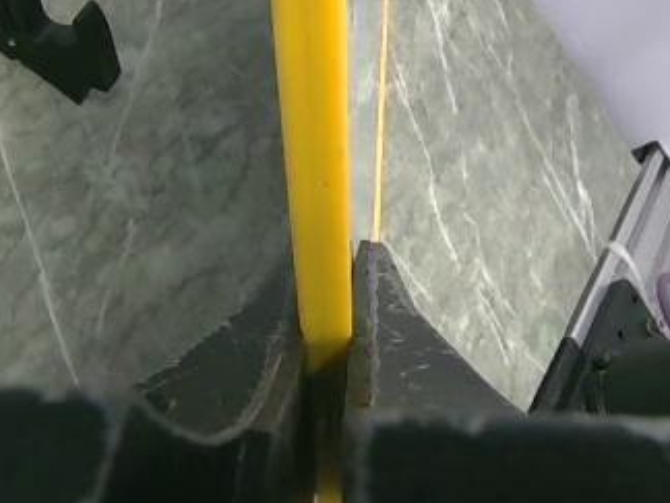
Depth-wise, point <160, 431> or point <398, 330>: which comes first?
Point <160, 431>
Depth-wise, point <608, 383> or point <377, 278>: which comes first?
Point <377, 278>
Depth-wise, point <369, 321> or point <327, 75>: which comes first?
Point <327, 75>
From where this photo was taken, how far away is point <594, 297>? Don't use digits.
Fifty centimetres
